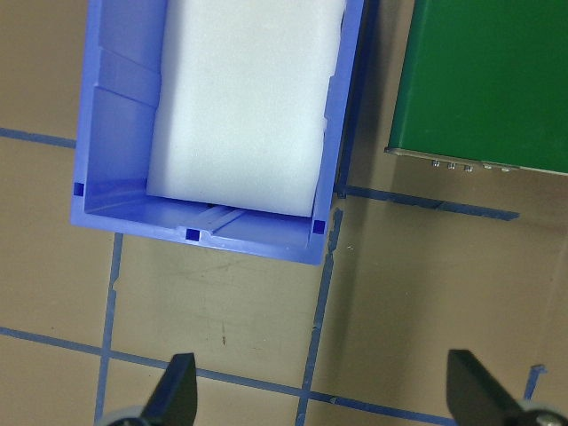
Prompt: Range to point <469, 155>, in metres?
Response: I'd say 0.352 m.

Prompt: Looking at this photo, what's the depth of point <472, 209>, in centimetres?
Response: Around 42.6 cm.

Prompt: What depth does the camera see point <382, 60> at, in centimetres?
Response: About 41.7 cm.

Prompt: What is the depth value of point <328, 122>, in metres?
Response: The depth is 0.302 m.

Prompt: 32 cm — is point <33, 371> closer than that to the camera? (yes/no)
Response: no

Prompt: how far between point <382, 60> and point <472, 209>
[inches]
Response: Close to 7.1 in.

